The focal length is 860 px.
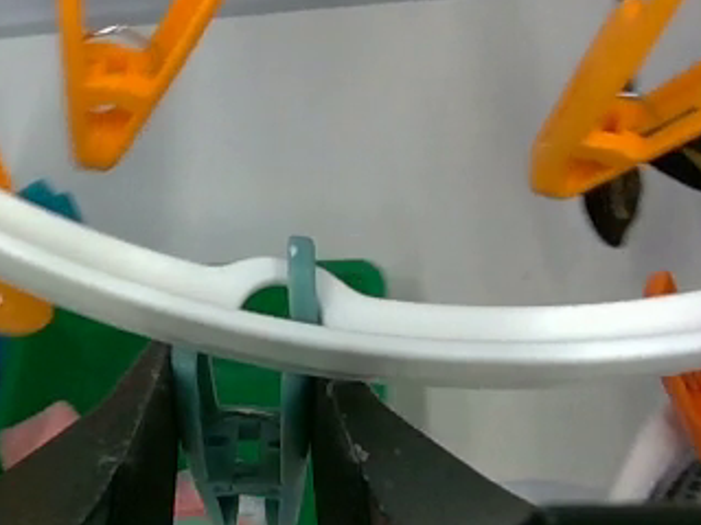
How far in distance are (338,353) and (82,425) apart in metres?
0.034

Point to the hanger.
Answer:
[498,346]

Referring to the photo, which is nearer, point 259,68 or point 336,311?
point 336,311

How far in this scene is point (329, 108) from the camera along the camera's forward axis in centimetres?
69.7

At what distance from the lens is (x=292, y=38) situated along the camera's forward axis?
0.740 meters

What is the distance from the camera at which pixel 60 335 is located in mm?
585

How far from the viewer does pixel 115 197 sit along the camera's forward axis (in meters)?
0.669

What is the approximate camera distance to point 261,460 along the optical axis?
141mm

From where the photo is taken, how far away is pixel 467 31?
0.724 meters

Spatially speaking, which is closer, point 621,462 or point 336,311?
point 336,311

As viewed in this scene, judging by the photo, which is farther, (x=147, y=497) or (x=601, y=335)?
(x=601, y=335)

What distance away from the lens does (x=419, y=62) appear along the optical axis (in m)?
0.713

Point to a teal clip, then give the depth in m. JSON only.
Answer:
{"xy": [239, 421], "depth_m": 0.138}

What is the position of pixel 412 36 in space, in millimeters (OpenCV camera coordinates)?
(51, -191, 727)

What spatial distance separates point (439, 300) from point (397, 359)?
0.492 metres

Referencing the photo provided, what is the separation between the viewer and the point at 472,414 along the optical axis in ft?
1.834

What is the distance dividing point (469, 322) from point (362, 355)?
1.6 centimetres

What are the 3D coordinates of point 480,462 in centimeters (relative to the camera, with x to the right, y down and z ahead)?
(7.9, 12.3, 54.3)

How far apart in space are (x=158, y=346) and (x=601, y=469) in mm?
455
